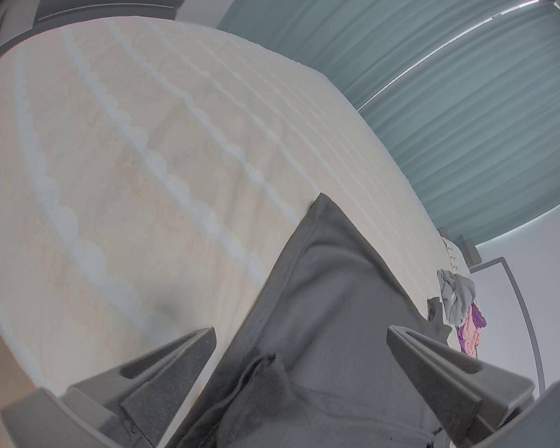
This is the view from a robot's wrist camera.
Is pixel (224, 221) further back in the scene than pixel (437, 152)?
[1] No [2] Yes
1
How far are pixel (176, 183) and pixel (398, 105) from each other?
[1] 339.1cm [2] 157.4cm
2
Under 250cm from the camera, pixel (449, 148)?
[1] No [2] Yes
2
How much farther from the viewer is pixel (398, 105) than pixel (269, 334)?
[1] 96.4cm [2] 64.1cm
1
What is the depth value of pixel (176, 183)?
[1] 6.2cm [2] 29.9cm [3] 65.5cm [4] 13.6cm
4
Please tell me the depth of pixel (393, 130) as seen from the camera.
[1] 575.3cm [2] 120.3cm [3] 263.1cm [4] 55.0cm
2
